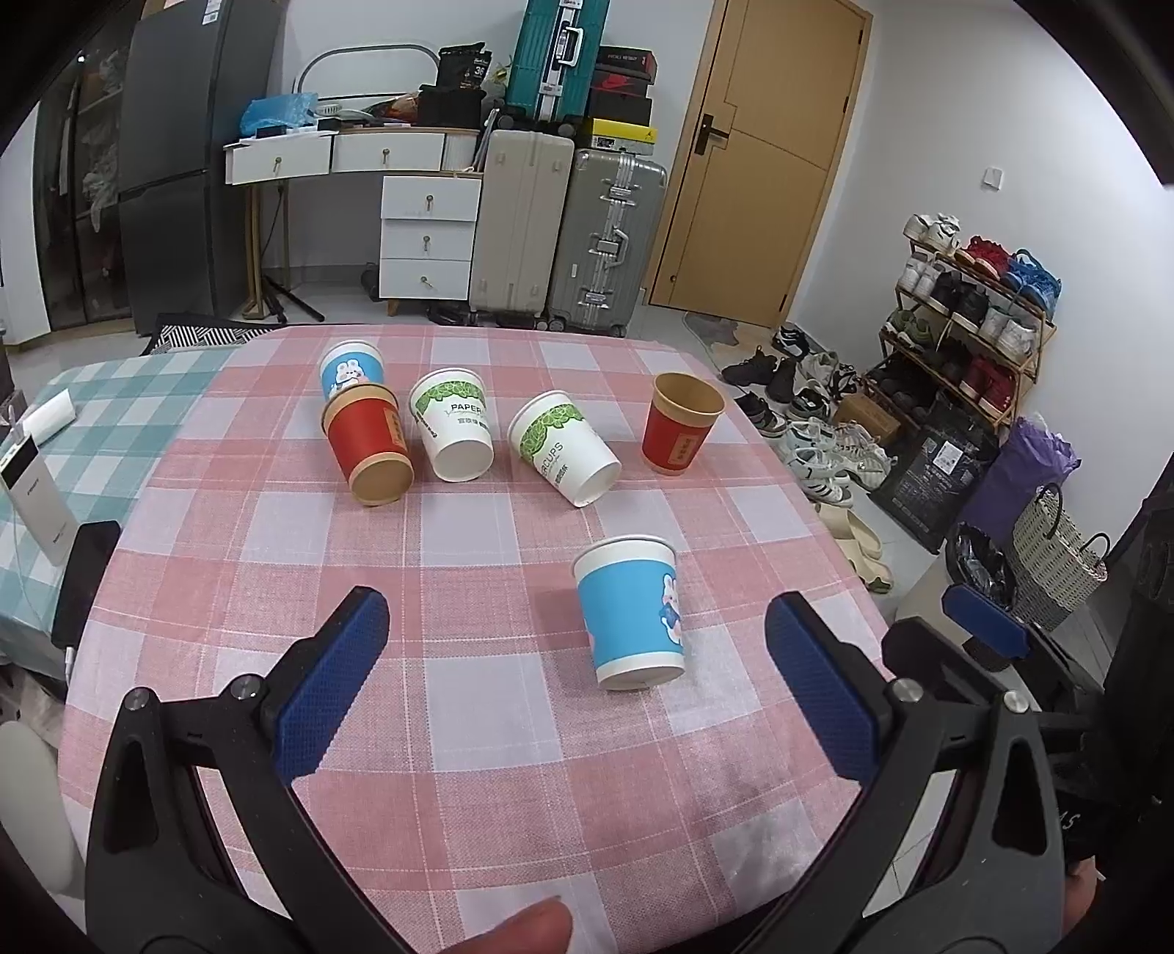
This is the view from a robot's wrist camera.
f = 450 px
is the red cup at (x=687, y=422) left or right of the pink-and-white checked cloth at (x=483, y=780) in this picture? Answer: right
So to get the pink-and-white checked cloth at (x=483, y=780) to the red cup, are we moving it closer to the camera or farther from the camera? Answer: farther
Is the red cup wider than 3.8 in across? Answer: No.
